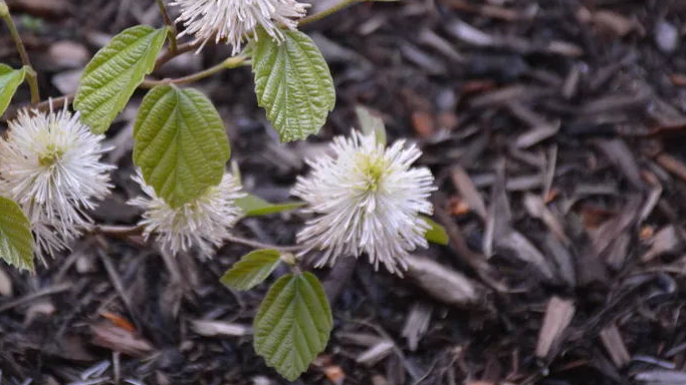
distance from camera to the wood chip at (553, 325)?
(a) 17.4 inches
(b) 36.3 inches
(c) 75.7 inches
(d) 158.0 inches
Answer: a
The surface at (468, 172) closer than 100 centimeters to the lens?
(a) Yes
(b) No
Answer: a
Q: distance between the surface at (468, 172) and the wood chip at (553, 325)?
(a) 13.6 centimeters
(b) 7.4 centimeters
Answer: b
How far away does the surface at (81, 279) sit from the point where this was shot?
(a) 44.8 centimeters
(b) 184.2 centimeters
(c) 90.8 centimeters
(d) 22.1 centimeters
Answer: a
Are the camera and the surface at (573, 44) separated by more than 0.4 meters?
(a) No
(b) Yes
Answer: b
